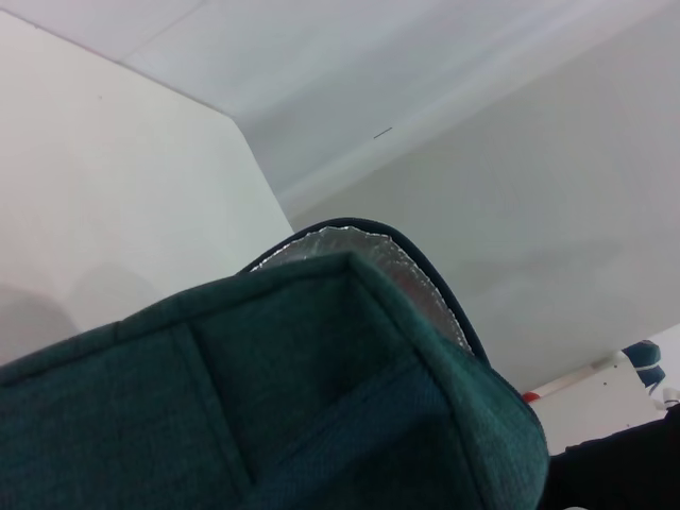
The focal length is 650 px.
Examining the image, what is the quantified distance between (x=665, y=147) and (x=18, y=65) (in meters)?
1.140

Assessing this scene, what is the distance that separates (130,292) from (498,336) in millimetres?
1027

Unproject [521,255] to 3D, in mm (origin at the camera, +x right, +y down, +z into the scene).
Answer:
(368, -4, 1268)

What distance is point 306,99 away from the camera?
79.3cm

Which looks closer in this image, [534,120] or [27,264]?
[27,264]

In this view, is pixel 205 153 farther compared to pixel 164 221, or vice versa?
pixel 205 153

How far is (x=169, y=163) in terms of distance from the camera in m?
0.553

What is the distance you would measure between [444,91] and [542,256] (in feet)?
1.422

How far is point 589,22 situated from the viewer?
101.3 cm

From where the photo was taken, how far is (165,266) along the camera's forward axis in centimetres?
44.9

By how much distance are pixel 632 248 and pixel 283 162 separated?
711 millimetres

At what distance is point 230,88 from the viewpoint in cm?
68.0

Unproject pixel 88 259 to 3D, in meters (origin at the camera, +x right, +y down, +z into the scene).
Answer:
(-0.138, 0.001, 0.369)

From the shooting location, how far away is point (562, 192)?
1.238 metres

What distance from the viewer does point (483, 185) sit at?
1.243 meters

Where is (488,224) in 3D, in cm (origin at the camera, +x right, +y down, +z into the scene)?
(30.2, -6.4, 125.9)

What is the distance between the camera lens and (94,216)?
0.398 m

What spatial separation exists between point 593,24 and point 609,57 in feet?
0.567

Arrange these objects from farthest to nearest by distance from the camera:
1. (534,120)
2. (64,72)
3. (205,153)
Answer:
1. (534,120)
2. (205,153)
3. (64,72)

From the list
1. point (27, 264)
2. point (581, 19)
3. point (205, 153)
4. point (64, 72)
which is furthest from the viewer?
point (581, 19)

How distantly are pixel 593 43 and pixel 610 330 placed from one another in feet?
1.794

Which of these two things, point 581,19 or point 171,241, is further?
point 581,19

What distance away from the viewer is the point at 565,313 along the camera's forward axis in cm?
128.5
